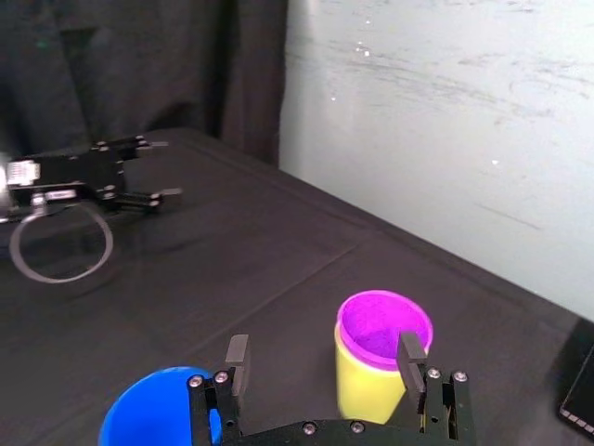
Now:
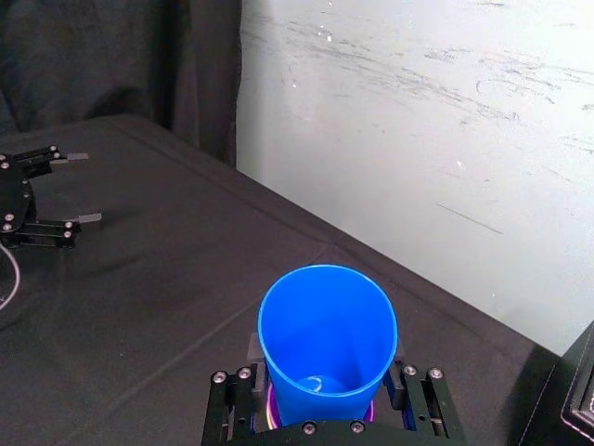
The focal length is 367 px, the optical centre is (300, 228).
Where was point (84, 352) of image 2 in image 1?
[163, 310]
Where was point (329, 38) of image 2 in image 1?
[366, 53]
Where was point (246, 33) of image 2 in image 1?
[288, 54]
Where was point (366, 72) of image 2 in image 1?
[402, 82]
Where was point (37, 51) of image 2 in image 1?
[111, 73]
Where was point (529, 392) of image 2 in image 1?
[576, 356]
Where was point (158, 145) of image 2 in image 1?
[211, 151]
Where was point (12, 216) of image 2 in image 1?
[113, 186]
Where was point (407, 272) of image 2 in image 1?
[450, 254]
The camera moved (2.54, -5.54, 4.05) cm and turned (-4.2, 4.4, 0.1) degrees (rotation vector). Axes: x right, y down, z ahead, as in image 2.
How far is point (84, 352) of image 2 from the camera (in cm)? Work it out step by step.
In image 1: (163, 310)
Lens distortion: small
Corrected for the turn = (163, 310) rotated by (4.2, -4.4, -0.1) degrees = (132, 285)
Shift in y = 285 - 352 = -67 px
Pixels from centre = 285 - 228 = 57 px
Depth = (focal length * move down - pixels from centre * move ahead) / shift = (367 * (-5.54) - 57 * 4.05) / (-67) = (-2033.18 - 230.85) / (-67) = -2264.03 / (-67) = 33.8 cm
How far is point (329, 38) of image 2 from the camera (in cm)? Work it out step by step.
In image 1: (366, 53)
Lens distortion: small
Corrected for the turn = (366, 53) rotated by (4.2, -4.4, -0.1) degrees = (339, 21)
Shift in y = 21 - 38 = -17 px
Pixels from centre = 21 - 228 = -207 px
Depth = (focal length * move down - pixels from centre * move ahead) / shift = (367 * (-5.54) - (-207) * 4.05) / (-17) = (-2033.18 - (-838.35)) / (-17) = -1194.83 / (-17) = 70.3 cm
